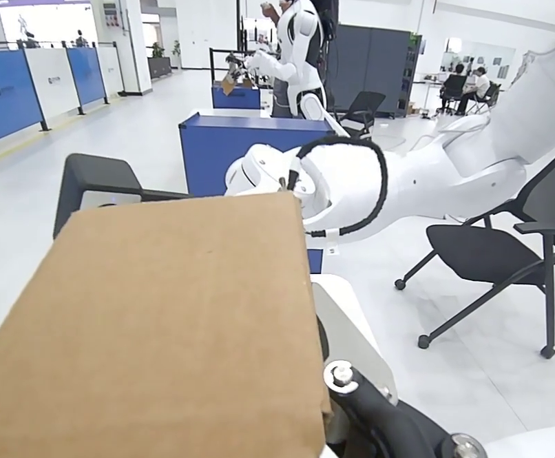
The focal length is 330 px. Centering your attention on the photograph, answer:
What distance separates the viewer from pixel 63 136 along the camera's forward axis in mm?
4555

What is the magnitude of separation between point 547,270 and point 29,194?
3.516 m

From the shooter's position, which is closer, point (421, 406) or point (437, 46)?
point (421, 406)

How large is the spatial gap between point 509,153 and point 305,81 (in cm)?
216.7

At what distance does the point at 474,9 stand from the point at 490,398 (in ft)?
24.690

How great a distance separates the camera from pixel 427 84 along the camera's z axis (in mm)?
6488

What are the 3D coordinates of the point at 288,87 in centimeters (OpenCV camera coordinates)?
(7.7, -94.1, 239.7)

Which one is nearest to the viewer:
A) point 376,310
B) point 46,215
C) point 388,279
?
point 376,310

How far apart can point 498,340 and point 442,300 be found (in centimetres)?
34.4

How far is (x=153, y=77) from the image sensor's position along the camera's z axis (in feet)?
24.957

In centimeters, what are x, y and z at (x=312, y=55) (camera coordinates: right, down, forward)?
(22.6, -109.9, 228.4)

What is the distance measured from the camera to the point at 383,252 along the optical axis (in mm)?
2126

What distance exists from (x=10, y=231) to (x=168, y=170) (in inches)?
59.34

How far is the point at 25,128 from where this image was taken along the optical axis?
4.569 metres

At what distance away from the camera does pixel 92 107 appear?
20.911 ft

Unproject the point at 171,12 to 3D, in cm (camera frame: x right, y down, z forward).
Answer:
(-208.4, -425.5, 730.4)

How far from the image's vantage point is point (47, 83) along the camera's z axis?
5011mm

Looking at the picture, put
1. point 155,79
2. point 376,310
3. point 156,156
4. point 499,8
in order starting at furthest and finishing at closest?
point 155,79, point 499,8, point 156,156, point 376,310

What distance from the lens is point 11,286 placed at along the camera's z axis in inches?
69.26

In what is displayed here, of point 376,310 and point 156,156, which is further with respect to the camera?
point 156,156

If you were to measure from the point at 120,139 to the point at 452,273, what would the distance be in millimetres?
4206

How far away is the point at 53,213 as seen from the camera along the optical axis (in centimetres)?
256.3

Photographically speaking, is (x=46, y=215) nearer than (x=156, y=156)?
Yes
